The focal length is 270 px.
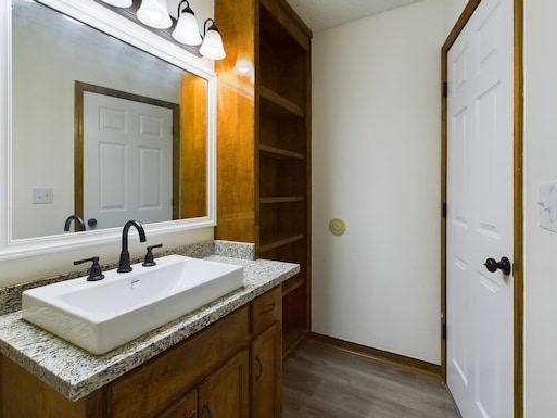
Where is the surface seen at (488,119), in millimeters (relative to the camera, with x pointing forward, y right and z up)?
(1117, 910, 387)

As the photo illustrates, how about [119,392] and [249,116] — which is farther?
[249,116]

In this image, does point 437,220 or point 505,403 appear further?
point 437,220

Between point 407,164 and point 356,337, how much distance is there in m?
1.33

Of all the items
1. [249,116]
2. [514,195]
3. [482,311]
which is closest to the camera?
[514,195]

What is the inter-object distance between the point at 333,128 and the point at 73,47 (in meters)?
1.60

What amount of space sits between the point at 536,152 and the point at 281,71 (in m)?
1.93

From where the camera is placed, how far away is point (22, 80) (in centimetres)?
92

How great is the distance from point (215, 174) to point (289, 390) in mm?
1404

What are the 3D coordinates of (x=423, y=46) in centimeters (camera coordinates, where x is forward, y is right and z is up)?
(173, 98, 109)

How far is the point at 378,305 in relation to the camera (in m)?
1.97

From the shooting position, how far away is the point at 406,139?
71.1 inches

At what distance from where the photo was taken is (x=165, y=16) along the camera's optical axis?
123cm

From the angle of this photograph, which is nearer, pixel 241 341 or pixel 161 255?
pixel 241 341

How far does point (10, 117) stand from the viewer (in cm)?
89

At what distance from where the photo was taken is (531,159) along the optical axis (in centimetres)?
81

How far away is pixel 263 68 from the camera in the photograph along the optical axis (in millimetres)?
2137

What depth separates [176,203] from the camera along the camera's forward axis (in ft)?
4.88

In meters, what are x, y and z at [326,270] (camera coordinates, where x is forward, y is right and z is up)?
(2.17, 0.39, -0.49)

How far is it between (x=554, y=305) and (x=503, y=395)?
0.55 metres

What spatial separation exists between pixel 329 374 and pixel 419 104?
75.1 inches

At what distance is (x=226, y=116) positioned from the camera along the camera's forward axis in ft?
5.32

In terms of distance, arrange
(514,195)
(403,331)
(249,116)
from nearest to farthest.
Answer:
(514,195)
(249,116)
(403,331)
